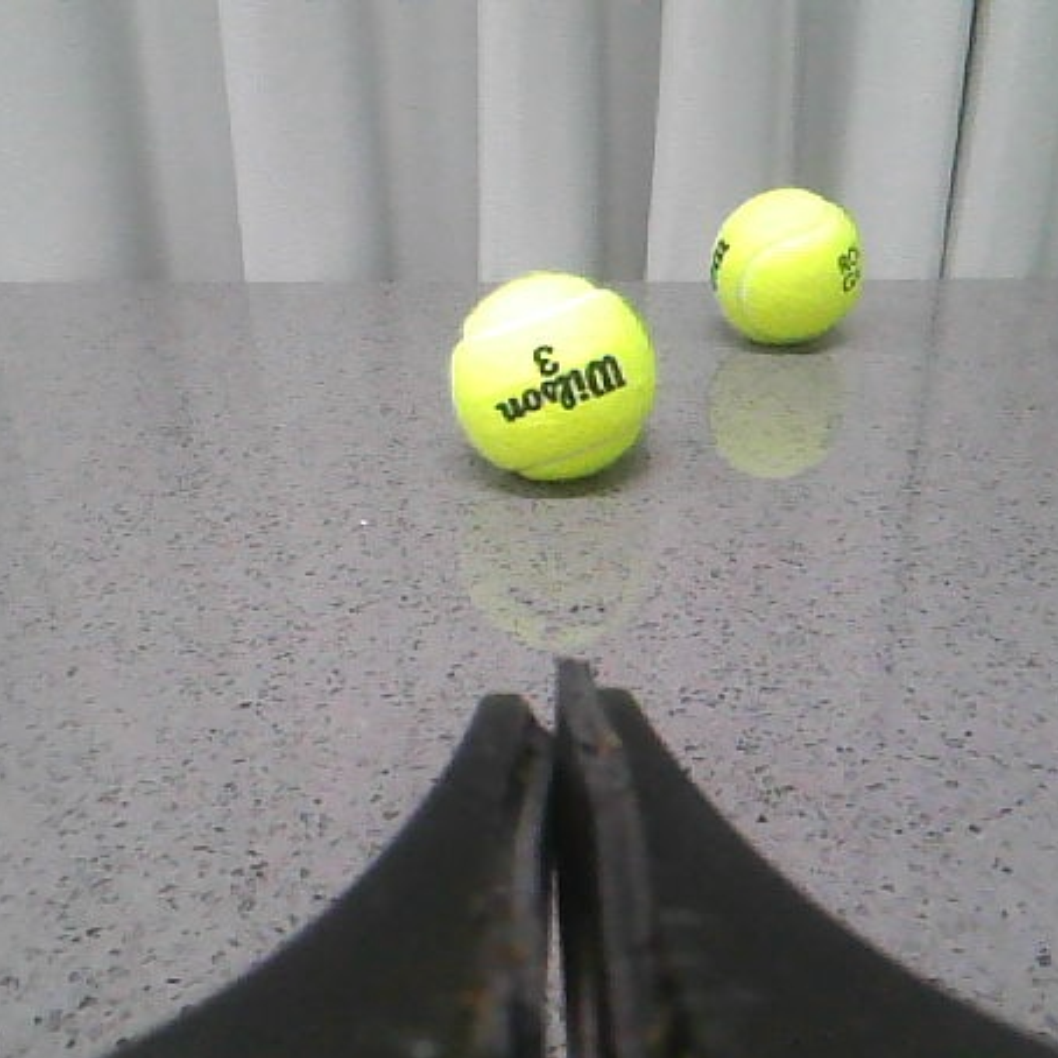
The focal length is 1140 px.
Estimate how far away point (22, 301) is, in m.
0.653
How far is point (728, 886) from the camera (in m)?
0.081
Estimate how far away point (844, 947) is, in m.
0.072
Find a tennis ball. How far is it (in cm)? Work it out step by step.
Pixel: (555, 360)
Endpoints: (553, 273), (553, 478)
Size in pixels = 478 - 273 = 205 px
True size ≈ 6.7 cm
Distance = focal length · true size / size in pixels = 1140 · 6.7 / 205 = 37.3 cm
